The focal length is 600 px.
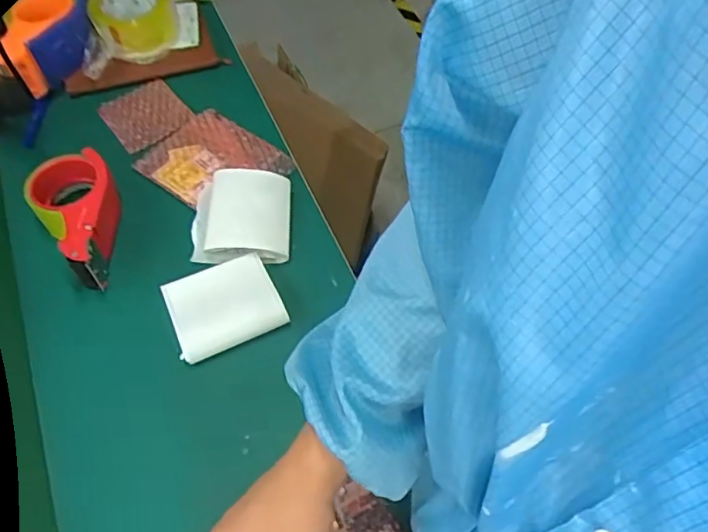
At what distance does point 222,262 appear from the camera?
682 millimetres

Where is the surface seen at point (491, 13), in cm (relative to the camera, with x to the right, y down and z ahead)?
(5.8, -10.6, 25.0)

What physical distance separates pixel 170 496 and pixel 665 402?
0.485m

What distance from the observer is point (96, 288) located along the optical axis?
0.669m

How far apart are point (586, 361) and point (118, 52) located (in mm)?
870

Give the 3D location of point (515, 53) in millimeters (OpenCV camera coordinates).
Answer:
(69, -91, 253)

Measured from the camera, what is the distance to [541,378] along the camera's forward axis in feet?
0.747

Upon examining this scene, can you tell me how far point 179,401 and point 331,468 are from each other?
269mm

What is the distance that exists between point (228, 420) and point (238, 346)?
0.078 meters

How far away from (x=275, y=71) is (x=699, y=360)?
132.9 centimetres

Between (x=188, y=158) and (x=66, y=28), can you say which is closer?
(x=188, y=158)

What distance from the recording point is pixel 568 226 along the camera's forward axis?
208 millimetres

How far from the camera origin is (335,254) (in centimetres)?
70.8

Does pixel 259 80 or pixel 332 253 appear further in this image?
pixel 259 80

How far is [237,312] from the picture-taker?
648mm

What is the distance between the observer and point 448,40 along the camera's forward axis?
280mm

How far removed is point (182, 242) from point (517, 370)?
550 millimetres

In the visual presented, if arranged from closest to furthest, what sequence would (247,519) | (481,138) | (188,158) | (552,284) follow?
1. (552,284)
2. (481,138)
3. (247,519)
4. (188,158)

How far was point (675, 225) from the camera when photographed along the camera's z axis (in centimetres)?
17.6

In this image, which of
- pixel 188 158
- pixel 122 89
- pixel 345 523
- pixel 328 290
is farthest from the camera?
pixel 122 89

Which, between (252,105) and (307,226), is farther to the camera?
(252,105)

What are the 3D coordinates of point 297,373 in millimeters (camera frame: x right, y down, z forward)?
(-38, 71, 396)

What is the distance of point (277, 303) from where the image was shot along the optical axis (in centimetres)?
65.6
